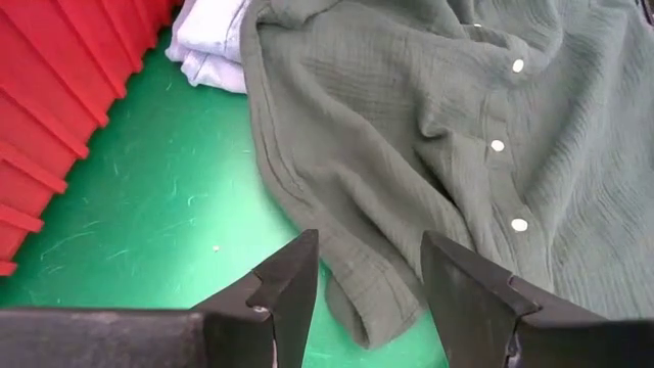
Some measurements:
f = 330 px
Q1. whether point <107, 132> is farther from the viewer than point <541, 339>
Return a boolean.
A1. true

Q2. whether point <315, 26> is farther from the viewer than point <503, 328>
Return a boolean.
A2. true

Q3. whether point <477, 60> is farther from the viewer than point <45, 60>
Return a boolean.
A3. true

Q4. Is distance camera to point <405, 205> smaller than 370 mm? Return a boolean.
A4. true

Q5. Next, the distance between point <405, 205> and point <477, 60>.
A5. 163 mm

